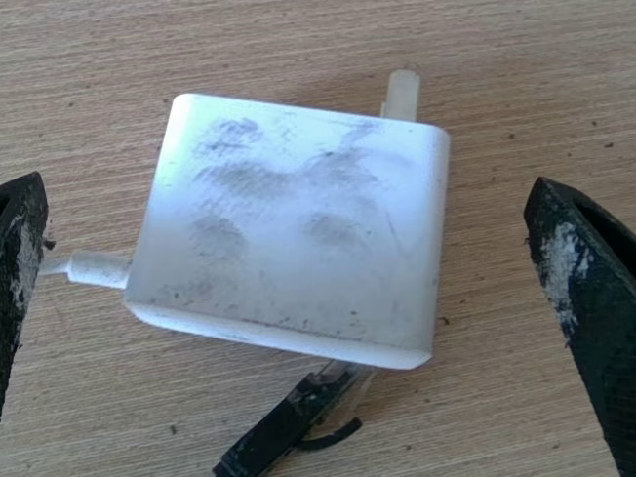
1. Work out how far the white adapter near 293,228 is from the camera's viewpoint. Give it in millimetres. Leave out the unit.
124
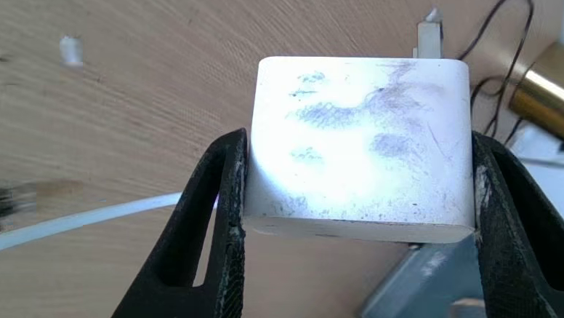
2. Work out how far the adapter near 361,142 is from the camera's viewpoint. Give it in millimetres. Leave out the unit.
119
